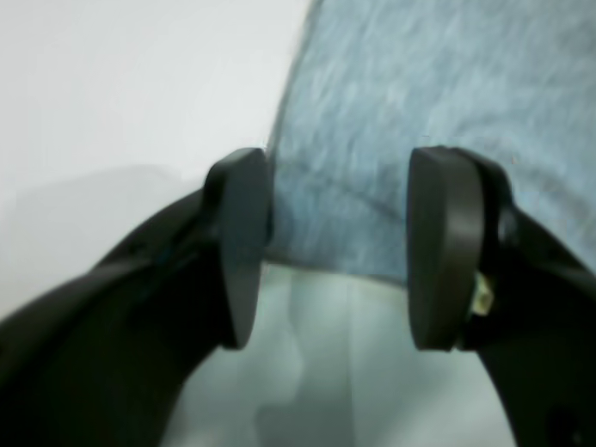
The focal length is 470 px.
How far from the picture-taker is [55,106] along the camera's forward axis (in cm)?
12.7

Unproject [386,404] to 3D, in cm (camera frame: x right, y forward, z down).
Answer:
(3.6, 18.6, 7.2)

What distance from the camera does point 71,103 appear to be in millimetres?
128

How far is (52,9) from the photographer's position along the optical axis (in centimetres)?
12.4

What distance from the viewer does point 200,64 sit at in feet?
0.459

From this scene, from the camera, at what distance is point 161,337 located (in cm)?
8.3

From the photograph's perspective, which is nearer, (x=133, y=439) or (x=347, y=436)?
(x=133, y=439)

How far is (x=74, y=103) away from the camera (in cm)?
12.8

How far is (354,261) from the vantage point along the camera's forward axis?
0.172 metres

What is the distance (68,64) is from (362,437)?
16.1 cm

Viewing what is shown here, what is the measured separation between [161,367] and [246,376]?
3.19 inches

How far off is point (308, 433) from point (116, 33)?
0.474 feet

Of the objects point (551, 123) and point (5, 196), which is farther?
point (551, 123)

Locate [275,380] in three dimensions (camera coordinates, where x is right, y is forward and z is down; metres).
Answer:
(-0.007, 0.166, 0.054)

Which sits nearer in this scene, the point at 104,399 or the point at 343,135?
the point at 104,399

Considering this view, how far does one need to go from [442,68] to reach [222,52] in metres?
0.088

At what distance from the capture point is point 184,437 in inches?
6.10

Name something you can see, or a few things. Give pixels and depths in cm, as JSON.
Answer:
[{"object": "T-shirt", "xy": [570, 61], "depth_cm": 19.9}]
